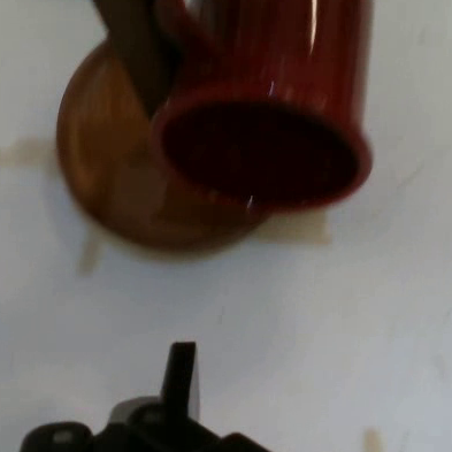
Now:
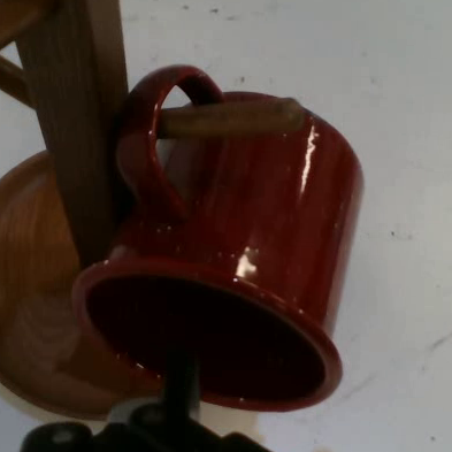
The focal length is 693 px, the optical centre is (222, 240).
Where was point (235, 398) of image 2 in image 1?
[297, 201]
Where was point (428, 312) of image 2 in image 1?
out of view
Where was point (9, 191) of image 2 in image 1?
[81, 84]
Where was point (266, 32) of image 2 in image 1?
out of view
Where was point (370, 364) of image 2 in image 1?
[416, 158]
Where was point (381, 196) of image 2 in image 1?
[404, 7]
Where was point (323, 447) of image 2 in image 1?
[386, 234]
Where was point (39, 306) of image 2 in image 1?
[129, 171]
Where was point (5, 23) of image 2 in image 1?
out of view
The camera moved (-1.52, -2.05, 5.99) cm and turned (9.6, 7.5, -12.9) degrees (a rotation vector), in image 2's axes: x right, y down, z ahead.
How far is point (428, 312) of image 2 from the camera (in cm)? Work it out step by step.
Same point in image 1: out of view, so can't triangulate
Estimated depth ≈ 35.1 cm
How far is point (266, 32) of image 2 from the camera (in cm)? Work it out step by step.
Same point in image 1: out of view, so can't triangulate
Estimated depth ≈ 43.0 cm
